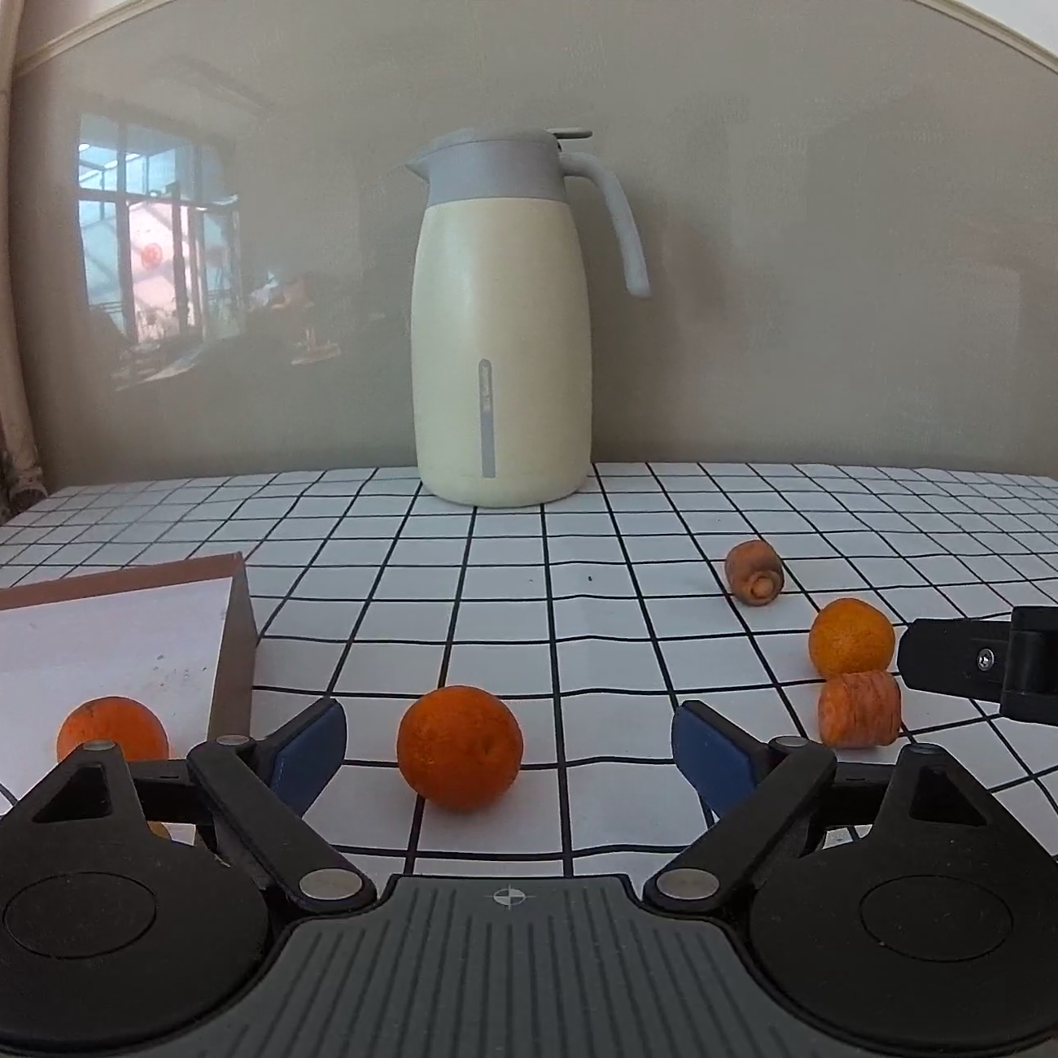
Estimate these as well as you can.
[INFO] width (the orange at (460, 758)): 4 centimeters.
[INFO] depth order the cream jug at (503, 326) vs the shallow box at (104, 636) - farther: The cream jug.
